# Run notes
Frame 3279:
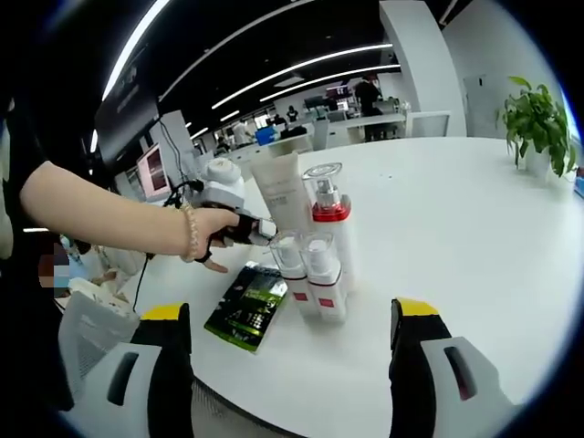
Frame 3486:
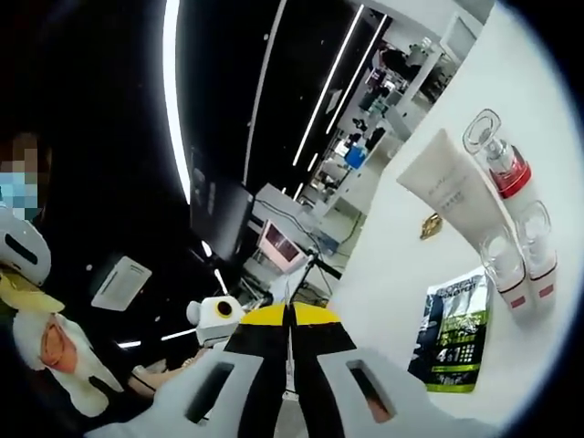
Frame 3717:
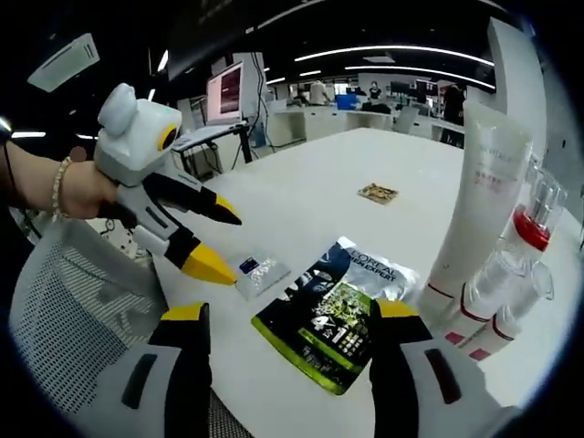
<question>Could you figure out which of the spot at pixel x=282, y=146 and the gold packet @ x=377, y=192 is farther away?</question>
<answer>The spot at pixel x=282, y=146.</answer>
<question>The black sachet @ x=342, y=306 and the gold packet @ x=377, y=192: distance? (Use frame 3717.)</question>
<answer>10.1 in.</answer>
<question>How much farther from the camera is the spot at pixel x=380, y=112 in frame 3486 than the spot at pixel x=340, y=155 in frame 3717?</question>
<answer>136.9 in.</answer>
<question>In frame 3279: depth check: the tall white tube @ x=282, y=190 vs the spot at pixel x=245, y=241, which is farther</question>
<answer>The spot at pixel x=245, y=241.</answer>
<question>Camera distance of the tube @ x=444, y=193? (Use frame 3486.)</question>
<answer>4.4 in.</answer>
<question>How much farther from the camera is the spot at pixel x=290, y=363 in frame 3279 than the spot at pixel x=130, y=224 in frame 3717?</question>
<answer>2.2 in.</answer>
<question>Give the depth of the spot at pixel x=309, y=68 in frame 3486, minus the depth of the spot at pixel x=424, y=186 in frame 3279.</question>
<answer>111.6 in.</answer>
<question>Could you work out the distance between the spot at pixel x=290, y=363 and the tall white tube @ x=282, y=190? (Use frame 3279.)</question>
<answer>7.8 in.</answer>
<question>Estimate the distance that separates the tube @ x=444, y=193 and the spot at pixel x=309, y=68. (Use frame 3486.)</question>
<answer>177.8 in.</answer>
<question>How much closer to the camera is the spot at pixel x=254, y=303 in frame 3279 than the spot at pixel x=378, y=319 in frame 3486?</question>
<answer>1.8 in.</answer>
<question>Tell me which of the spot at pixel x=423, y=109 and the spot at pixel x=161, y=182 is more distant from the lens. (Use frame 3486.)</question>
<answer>The spot at pixel x=161, y=182.</answer>
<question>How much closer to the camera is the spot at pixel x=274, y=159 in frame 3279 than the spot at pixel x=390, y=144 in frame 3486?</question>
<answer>83.1 in.</answer>
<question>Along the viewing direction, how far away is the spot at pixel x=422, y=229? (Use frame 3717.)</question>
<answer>9.8 in.</answer>
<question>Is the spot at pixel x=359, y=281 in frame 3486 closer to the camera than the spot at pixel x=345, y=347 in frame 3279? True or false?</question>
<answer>False.</answer>
